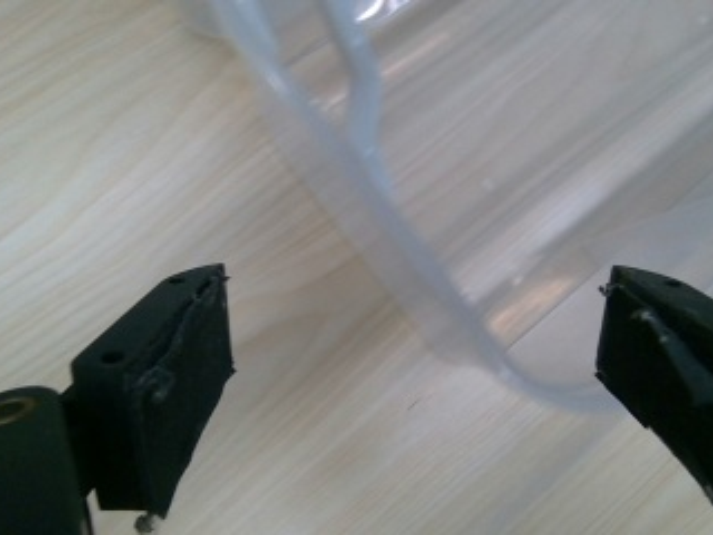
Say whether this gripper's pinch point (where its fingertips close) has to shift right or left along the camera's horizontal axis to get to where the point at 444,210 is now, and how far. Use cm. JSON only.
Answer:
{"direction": "right", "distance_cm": 3.0}

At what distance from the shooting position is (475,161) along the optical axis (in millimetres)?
242

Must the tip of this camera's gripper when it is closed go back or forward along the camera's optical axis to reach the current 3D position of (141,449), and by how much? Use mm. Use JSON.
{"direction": "back", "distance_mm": 45}

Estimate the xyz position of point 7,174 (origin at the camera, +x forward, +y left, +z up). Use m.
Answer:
(0.222, 0.157, 0.042)

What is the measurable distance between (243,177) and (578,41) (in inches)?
7.60

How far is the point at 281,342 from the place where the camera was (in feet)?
0.727

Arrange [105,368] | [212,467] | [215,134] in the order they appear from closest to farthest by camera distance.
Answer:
[105,368] < [212,467] < [215,134]

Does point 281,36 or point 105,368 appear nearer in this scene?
point 105,368

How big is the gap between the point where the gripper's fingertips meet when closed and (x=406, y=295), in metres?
0.117

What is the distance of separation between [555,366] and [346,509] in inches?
4.66

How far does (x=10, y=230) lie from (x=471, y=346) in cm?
21.6

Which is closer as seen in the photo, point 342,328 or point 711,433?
point 711,433

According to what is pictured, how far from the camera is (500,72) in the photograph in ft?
0.822

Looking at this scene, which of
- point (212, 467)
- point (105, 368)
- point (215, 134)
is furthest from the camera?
point (215, 134)

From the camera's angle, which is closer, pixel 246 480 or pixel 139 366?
pixel 139 366

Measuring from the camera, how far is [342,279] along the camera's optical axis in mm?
228

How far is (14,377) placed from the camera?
0.691 feet

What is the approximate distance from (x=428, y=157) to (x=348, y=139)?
0.134ft

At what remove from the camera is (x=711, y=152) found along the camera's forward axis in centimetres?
25.5

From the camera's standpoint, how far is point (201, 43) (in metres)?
0.239

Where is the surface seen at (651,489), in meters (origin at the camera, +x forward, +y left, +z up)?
(0.227, -0.142, -0.107)

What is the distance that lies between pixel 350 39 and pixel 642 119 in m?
0.161

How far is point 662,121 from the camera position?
0.255m

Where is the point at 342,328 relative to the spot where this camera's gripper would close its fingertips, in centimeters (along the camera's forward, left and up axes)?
(11.2, 2.0, -2.1)

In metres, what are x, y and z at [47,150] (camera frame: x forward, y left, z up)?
(0.225, 0.141, 0.054)

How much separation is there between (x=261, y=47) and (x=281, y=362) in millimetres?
154

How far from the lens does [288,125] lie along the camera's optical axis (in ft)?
0.775
